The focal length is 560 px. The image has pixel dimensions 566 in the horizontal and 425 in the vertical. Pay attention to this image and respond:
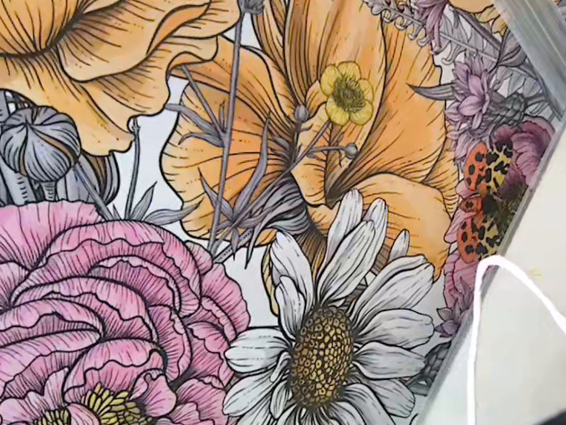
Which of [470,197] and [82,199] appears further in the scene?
[470,197]

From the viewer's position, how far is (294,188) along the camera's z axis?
538 mm

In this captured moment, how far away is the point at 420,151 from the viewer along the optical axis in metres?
0.597

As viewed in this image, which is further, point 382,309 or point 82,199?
point 382,309

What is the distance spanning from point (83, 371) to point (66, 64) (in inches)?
8.51

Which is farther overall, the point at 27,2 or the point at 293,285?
the point at 293,285

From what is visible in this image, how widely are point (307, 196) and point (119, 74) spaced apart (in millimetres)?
183

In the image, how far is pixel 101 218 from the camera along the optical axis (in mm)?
470

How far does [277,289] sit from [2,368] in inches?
8.69

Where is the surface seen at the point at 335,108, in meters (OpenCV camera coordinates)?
(0.055, -0.090, 0.547)

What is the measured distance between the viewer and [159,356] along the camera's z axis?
0.500 m

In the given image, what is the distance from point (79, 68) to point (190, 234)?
140mm

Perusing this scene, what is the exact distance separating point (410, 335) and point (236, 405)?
21.0 cm

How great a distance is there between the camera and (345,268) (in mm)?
572

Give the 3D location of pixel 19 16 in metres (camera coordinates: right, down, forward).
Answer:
(-0.169, -0.119, 0.435)

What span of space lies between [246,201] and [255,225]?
0.88 inches

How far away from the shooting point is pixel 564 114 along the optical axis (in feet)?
2.235

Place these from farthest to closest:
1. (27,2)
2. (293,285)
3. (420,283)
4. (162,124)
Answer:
1. (420,283)
2. (293,285)
3. (162,124)
4. (27,2)

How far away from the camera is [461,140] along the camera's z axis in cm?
62.3

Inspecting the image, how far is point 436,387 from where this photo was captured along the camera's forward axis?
588 mm

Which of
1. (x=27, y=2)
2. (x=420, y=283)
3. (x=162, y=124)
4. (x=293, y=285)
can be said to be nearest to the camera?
(x=27, y=2)

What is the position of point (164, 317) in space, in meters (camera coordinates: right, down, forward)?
(-0.095, 0.085, 0.498)

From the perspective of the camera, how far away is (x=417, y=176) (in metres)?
0.599
